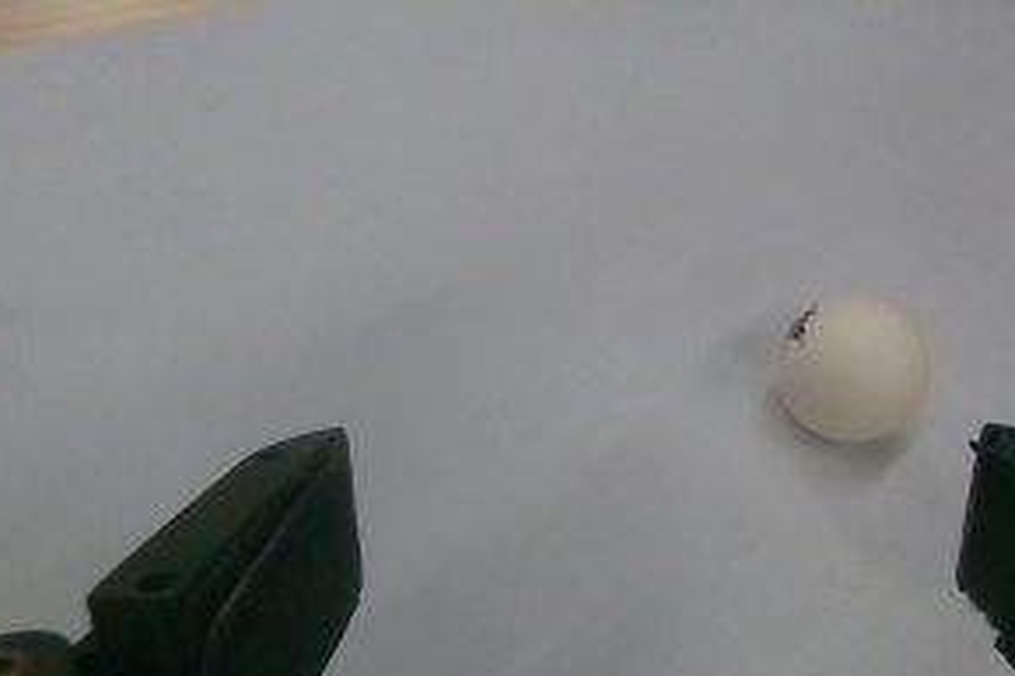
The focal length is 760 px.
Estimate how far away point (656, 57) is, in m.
0.330
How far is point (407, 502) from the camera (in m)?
0.189
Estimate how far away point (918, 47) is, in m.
0.374
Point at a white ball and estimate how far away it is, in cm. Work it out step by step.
Position in the image: (855, 352)
Edges: (782, 367), (929, 367)
Span in pixels = 929 − 782 = 147 px
Actual span ≈ 3.7 cm
Distance = focal length × actual span ÷ span in pixels = 760 × 3.7 ÷ 147 = 19.1 cm
